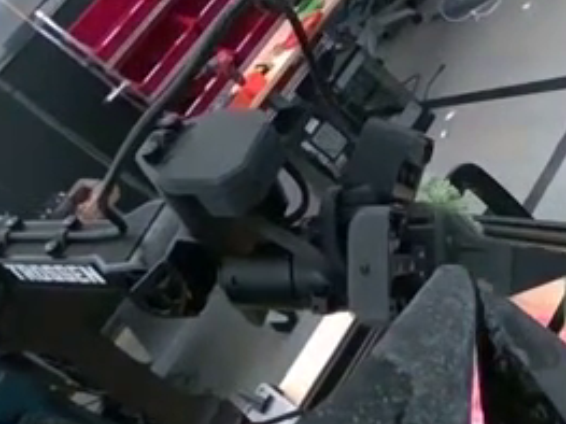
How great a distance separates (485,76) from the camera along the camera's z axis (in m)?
2.972

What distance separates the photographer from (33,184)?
4.245 m

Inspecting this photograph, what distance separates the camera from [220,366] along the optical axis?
123.19 inches

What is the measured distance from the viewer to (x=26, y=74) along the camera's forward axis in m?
4.234

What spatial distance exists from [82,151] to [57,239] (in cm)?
393.2

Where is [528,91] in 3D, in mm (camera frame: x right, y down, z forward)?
(957, -470, 2600)

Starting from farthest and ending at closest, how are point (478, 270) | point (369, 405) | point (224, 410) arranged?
point (224, 410) > point (478, 270) > point (369, 405)

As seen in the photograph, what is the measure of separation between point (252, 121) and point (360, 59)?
3.077 m

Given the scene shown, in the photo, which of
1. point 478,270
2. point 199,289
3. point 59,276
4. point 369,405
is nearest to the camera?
point 369,405

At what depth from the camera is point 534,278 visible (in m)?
0.360

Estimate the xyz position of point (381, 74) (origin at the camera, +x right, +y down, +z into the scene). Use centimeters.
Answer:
(48.2, -66.6, 331.5)

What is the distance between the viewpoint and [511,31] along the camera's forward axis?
302.5 centimetres

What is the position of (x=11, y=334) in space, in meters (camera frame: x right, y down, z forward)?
(-0.218, 0.099, 0.620)

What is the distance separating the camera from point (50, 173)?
13.993 ft

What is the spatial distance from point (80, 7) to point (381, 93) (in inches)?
79.68

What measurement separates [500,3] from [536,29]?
0.562 metres

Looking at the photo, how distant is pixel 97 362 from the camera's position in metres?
0.669

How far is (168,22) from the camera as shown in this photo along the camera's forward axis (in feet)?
14.175

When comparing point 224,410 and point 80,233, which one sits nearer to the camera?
point 80,233

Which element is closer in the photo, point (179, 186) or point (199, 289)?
point (179, 186)

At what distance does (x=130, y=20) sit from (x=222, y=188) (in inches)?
164.73

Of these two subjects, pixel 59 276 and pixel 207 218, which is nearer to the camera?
pixel 207 218

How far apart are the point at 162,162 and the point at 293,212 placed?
7.5 cm
